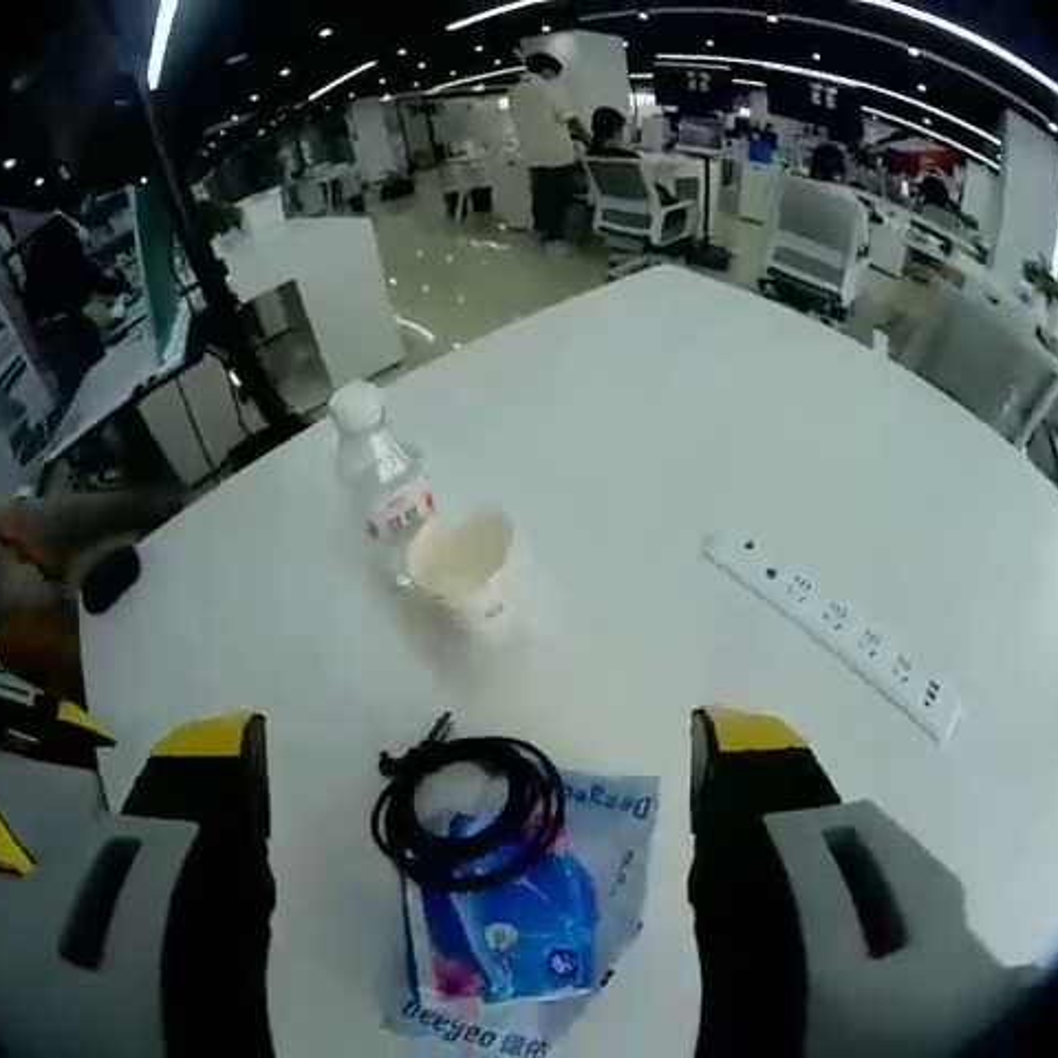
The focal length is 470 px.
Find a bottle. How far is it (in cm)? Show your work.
Position in the image: (375, 463)
Opposite edges: (348, 493), (421, 463)
Apparent size = √((421 − 348)² + (493 − 463)²) = 79 px
Physical size ≈ 5.4 cm
Distance = focal length × physical size / apparent size = 470 × 5.4 / 79 = 32.1 cm
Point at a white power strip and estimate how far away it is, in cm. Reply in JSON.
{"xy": [867, 649], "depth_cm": 27.0}
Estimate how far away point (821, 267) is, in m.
1.467
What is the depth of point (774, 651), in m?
0.294
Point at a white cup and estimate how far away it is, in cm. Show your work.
Position in the image: (455, 556)
Opposite edges: (407, 558), (504, 570)
Apparent size = √((504 − 407)² + (570 − 558)²) = 98 px
Physical size ≈ 6.3 cm
Distance = focal length × physical size / apparent size = 470 × 6.3 / 98 = 30.2 cm
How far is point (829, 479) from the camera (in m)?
0.390
